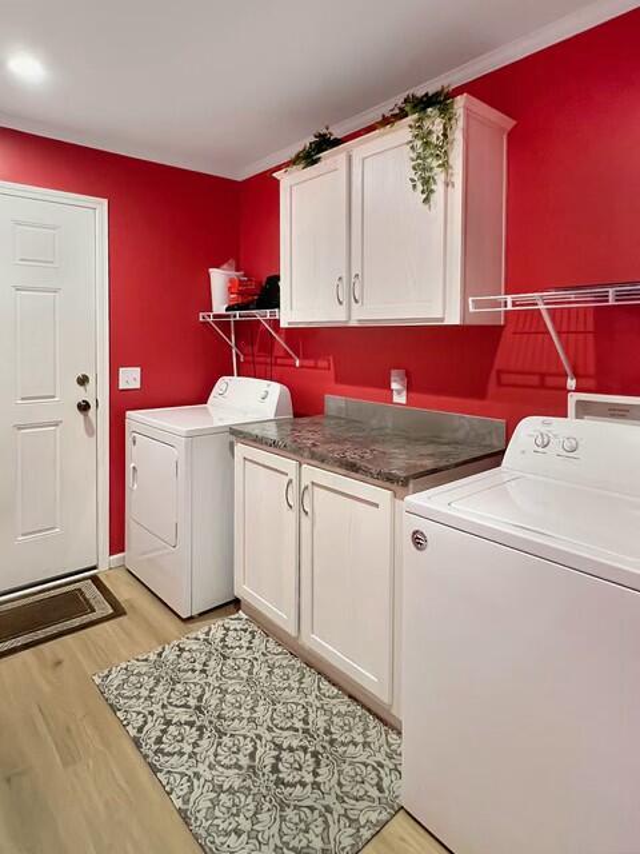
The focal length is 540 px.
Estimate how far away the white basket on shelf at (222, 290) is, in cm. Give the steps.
Endpoints: (221, 267), (221, 312)
True span ≈ 26.6 cm
Apparent span = 312 − 267 = 45 px
Depth = focal length × true span / apparent span = 540 × 26.6 / 45 = 319.2 cm
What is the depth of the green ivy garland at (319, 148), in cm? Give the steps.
Endpoints: (290, 167), (333, 133)
True span ≈ 23.8 cm
Apparent span = √((333 − 290)² + (167 − 133)²) = 55 px
Depth = focal length × true span / apparent span = 540 × 23.8 / 55 = 233.7 cm
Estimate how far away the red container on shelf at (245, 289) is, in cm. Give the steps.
Endpoints: (228, 291), (259, 291)
True span ≈ 18.0 cm
Apparent span = 259 − 228 = 31 px
Depth = focal length × true span / apparent span = 540 × 18.0 / 31 = 313.5 cm
